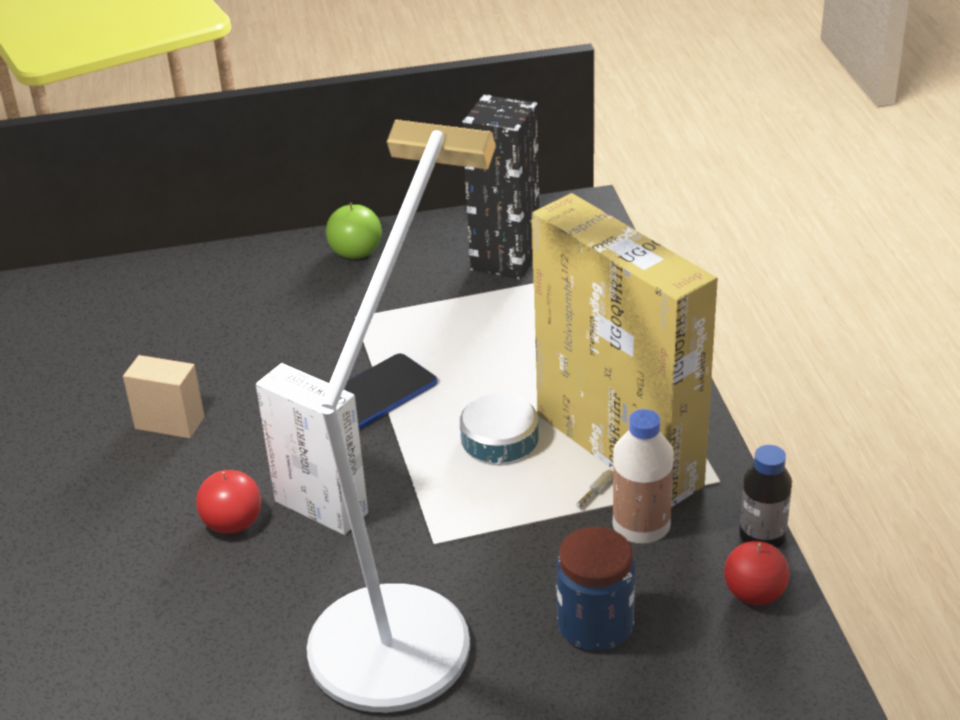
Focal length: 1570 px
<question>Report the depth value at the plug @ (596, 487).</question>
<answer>1.63 m from the camera.</answer>
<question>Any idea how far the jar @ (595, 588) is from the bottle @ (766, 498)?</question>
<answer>Looks like 0.21 m.</answer>
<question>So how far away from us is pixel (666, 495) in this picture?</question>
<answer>1.55 m or so.</answer>
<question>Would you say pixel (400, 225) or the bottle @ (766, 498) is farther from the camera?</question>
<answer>the bottle @ (766, 498)</answer>
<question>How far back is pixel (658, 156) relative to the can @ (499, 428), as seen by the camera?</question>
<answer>The gap is 1.90 m.</answer>
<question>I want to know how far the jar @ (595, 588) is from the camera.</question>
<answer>That's 1.42 m.</answer>
